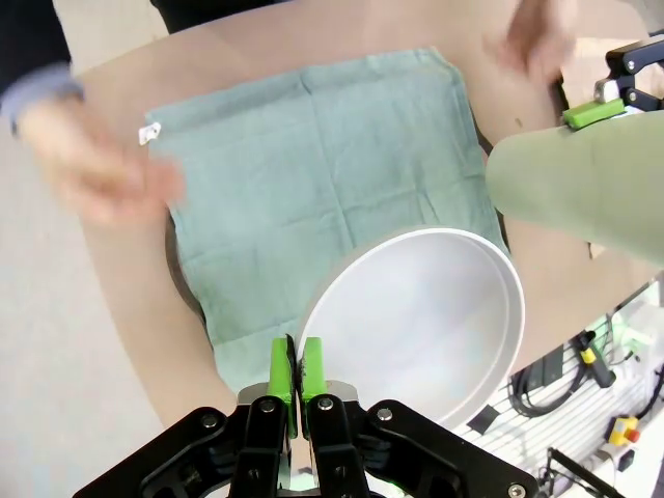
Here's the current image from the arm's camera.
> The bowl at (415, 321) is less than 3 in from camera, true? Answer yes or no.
No
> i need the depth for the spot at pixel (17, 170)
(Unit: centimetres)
~112 cm
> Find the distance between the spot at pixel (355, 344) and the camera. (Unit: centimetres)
~18 cm
